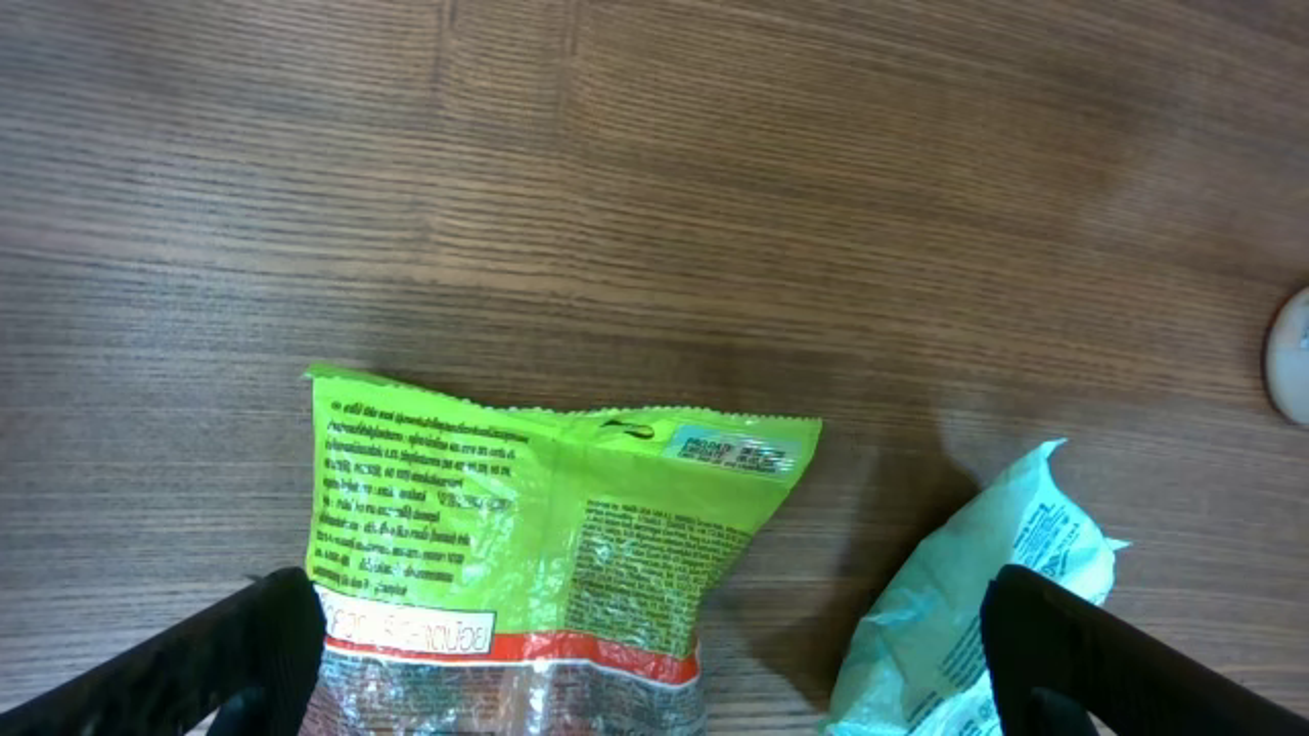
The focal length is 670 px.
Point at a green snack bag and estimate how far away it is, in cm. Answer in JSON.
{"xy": [528, 532], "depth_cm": 17.9}
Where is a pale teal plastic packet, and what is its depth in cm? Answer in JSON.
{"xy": [915, 681], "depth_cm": 21.4}
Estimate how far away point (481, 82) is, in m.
0.20
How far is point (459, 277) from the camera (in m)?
0.20
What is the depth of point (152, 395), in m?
0.18
